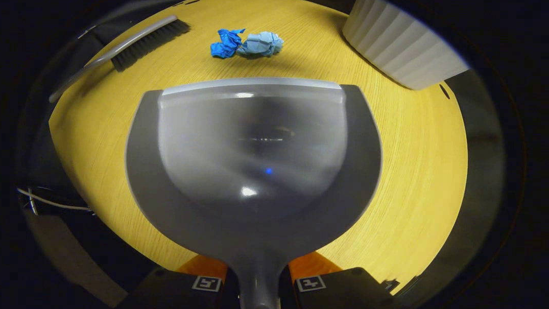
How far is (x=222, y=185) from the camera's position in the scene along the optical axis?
123mm

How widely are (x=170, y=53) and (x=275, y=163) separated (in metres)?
0.213

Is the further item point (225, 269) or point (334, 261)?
point (334, 261)

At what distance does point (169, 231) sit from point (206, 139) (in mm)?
85

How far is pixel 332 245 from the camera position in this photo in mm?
129

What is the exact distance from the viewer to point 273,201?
124 millimetres

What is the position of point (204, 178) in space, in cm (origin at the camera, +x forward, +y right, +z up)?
(12.2, -5.6, -2.2)

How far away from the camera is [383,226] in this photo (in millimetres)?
136

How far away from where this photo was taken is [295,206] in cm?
12.5

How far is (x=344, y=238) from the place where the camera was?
13.1 centimetres

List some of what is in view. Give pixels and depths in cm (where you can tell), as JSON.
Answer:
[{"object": "yellow table", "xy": [413, 182]}, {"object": "grey dustpan", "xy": [255, 157], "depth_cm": 12.7}, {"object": "broom", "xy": [132, 42]}]

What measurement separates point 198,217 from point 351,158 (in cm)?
13.1

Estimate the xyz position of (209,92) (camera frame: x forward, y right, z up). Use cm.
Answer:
(12.3, -5.4, 6.1)

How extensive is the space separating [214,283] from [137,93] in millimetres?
224

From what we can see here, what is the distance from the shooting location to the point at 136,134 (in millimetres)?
92

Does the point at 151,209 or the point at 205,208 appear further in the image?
the point at 205,208

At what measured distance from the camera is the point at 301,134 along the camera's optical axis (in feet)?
0.431

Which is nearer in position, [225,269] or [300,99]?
[225,269]
